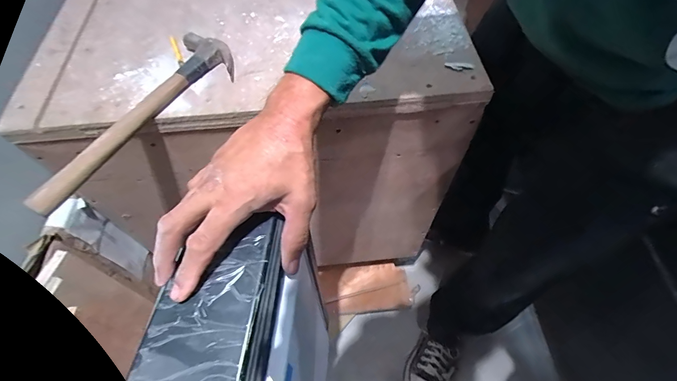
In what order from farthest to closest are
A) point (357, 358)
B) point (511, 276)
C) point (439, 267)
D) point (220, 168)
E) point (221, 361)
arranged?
point (439, 267) → point (357, 358) → point (511, 276) → point (220, 168) → point (221, 361)

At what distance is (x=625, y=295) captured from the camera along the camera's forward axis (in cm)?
64.6

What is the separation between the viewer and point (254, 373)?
266 mm

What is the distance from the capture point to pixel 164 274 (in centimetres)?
28.6

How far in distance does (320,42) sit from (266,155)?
4.39 inches

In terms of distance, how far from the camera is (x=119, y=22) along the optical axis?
0.559m

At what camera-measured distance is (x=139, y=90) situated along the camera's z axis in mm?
488

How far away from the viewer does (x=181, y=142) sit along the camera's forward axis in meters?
0.504

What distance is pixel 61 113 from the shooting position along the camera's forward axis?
46.2cm

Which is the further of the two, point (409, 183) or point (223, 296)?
point (409, 183)

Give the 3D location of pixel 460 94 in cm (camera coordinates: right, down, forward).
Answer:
(16.7, -13.1, 47.8)

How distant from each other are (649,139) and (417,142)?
279mm

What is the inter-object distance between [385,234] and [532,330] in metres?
0.568

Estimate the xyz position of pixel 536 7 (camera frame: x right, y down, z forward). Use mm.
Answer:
(171, -158, 302)

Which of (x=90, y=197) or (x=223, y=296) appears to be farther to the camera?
(x=90, y=197)

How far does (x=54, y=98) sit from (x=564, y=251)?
0.736m

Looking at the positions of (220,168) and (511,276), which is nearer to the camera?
(220,168)

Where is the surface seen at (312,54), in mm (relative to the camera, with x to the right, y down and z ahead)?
(-23, -122, 312)

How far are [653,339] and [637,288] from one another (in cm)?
8.6

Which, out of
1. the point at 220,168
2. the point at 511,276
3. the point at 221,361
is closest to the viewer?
the point at 221,361

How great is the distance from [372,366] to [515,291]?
0.555 m

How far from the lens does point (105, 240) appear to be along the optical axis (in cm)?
67.6

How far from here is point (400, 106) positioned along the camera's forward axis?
0.481 metres
